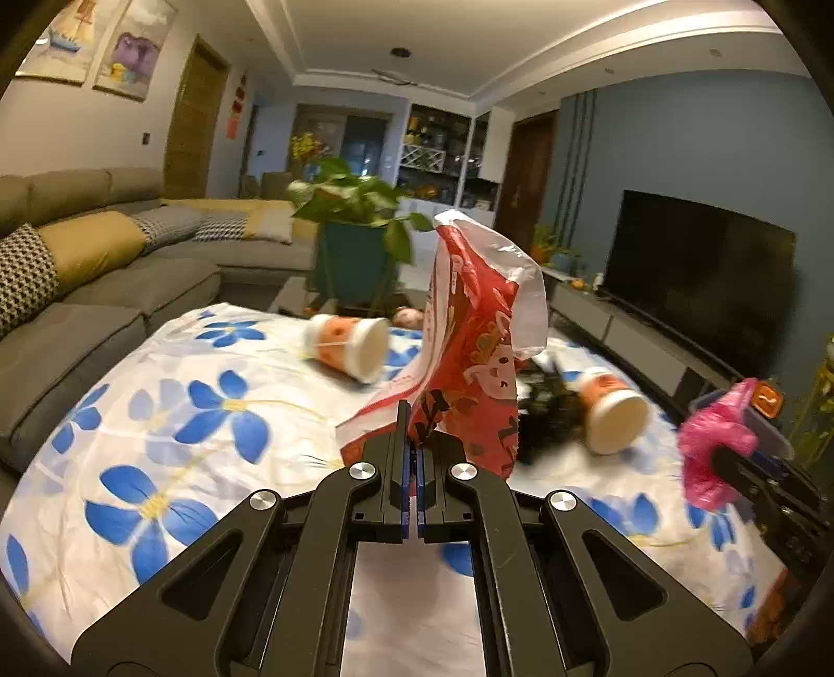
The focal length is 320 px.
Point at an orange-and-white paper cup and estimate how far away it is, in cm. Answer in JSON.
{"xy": [352, 346], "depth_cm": 30.3}
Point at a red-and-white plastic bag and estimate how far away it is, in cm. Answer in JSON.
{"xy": [485, 321], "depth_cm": 9.0}
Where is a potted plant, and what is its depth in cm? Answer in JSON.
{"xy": [363, 238], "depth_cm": 52.9}
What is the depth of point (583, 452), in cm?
27.0
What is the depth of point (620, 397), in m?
0.242
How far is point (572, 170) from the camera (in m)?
2.579
